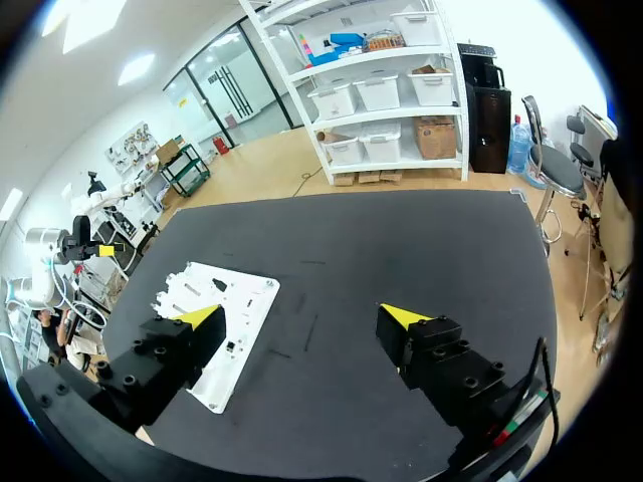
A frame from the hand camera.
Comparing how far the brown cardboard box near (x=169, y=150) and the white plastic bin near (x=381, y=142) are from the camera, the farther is the brown cardboard box.
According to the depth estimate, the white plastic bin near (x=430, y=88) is 33.5 inches from the camera.
